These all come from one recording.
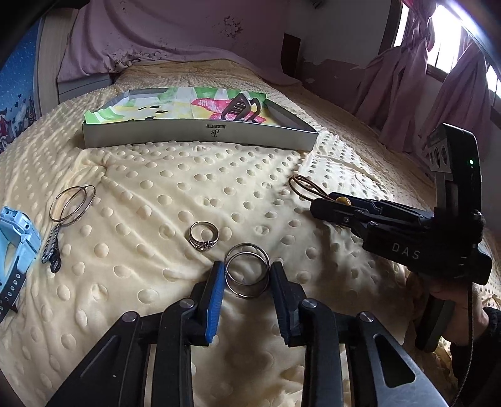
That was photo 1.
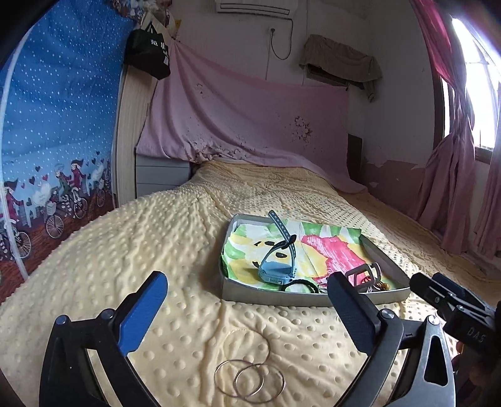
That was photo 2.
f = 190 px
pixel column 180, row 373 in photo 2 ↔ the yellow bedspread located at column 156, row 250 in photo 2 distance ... 206 mm.
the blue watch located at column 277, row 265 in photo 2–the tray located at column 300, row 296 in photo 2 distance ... 77 mm.
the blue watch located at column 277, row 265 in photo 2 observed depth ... 294 mm.
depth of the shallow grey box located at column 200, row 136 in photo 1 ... 221 mm.
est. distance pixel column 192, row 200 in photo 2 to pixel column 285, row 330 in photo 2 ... 425 mm.
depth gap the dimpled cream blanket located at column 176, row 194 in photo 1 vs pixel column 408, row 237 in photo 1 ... 55 mm.
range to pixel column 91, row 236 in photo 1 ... 96 mm.
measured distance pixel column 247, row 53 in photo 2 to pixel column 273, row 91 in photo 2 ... 482 mm.
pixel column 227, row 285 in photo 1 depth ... 110 mm.
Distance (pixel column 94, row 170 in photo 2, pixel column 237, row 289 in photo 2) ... 895 mm.
